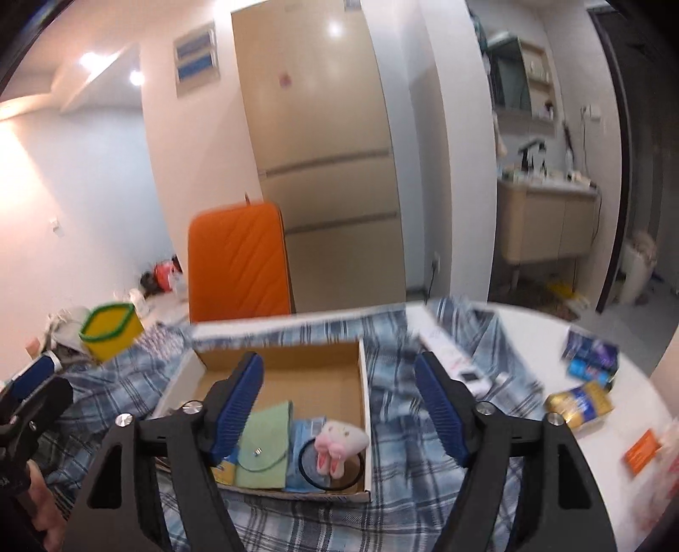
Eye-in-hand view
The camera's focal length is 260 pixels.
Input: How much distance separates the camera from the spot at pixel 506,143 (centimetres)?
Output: 118.3
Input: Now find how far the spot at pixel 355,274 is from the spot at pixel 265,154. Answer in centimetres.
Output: 60.4
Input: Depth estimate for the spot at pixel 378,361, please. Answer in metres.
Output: 0.319
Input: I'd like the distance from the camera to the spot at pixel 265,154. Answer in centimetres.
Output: 85.4
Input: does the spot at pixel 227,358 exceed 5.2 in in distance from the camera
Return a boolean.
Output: true
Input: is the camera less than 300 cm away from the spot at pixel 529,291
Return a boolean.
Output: true
